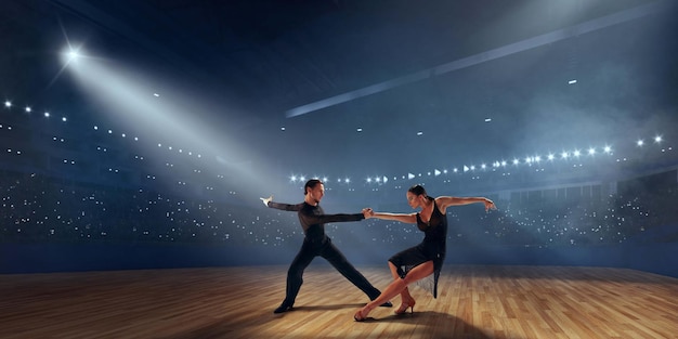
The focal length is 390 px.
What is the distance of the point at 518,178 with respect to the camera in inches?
698

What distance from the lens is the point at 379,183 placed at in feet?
66.4

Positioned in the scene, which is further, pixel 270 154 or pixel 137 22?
pixel 270 154

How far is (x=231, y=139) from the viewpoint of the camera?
580 inches

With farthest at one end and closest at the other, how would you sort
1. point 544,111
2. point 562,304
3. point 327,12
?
point 544,111
point 327,12
point 562,304

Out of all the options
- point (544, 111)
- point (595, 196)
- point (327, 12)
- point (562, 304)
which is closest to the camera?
point (562, 304)

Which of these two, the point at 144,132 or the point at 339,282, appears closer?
the point at 339,282

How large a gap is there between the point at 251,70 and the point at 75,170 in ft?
19.1

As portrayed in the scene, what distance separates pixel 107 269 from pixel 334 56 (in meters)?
8.07

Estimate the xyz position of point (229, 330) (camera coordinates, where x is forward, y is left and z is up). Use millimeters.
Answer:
(3385, 960, -1410)

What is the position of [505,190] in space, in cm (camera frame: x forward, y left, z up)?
(1825, -783, -97)

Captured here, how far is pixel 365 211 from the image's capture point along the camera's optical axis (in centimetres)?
370

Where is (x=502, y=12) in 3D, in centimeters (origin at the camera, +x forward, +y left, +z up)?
(710, -299, 288)

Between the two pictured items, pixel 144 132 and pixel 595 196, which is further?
pixel 595 196

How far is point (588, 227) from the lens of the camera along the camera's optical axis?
1433 centimetres

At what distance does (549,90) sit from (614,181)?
6773mm

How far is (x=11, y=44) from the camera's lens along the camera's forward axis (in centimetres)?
853

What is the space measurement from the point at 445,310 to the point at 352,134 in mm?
10747

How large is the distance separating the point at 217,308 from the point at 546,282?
21.9 ft

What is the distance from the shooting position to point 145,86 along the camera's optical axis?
34.5 ft

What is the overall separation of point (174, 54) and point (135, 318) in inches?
264

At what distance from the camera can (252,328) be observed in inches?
137

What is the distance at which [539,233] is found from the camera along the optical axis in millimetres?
15852
